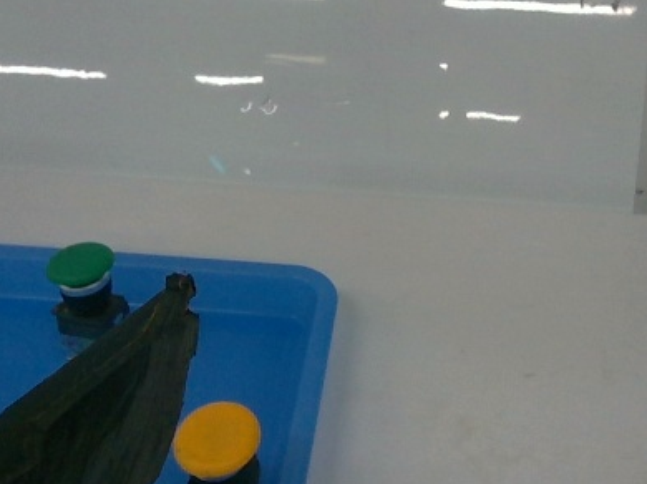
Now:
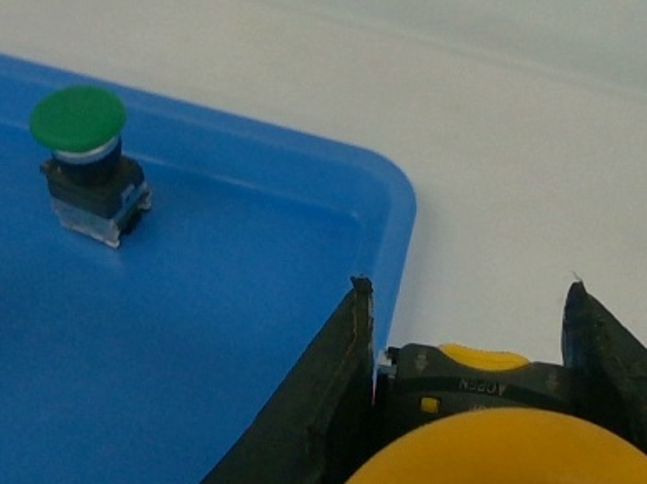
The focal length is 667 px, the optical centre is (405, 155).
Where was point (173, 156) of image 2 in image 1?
[149, 298]
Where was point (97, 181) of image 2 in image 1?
[95, 312]
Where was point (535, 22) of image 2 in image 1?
[420, 163]
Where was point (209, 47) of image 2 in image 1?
[170, 222]
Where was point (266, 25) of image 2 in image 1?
[212, 200]
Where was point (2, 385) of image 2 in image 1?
hidden
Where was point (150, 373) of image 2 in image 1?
hidden
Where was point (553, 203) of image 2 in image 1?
[449, 286]
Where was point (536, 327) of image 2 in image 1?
[444, 372]
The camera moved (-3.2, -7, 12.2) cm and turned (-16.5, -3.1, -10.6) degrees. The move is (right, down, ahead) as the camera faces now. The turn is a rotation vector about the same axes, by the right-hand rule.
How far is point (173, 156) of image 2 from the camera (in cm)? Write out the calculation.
Match in image 1: (149, 298)
Lens distortion: small
Without the rotation = (149, 298) rotated by (16.5, 3.1, 10.6) degrees = (188, 59)
Parallax in y = 59 - 156 = -97 px
Pixels from centre = 59 - 155 = -96 px
Depth = (focal length * move down - pixels from centre * move ahead) / parallax = (667 * (-7) - (-96) * 12.2) / (-97) = (-4669 - (-1171.2)) / (-97) = -3497.8 / (-97) = 36.1 cm
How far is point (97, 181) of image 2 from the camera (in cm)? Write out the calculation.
Match in image 1: (95, 312)
Lens distortion: small
Without the rotation = (95, 312) rotated by (16.5, 3.1, 10.6) degrees = (136, 63)
Parallax in y = 63 - 181 = -118 px
Pixels from centre = 63 - 155 = -92 px
Depth = (focal length * move down - pixels from centre * move ahead) / parallax = (667 * (-7) - (-92) * 12.2) / (-118) = (-4669 - (-1122.4)) / (-118) = -3546.6 / (-118) = 30.1 cm
